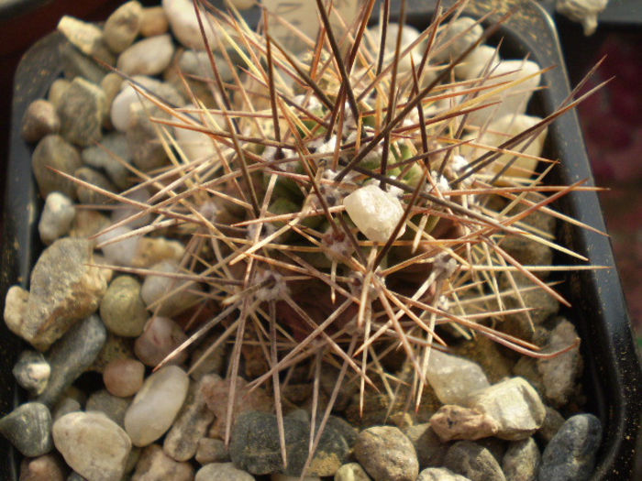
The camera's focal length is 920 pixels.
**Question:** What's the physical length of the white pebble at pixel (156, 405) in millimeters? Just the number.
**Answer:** 11

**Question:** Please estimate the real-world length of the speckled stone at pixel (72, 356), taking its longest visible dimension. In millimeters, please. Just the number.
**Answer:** 13

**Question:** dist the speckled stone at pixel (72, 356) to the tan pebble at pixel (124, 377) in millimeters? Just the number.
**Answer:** 7

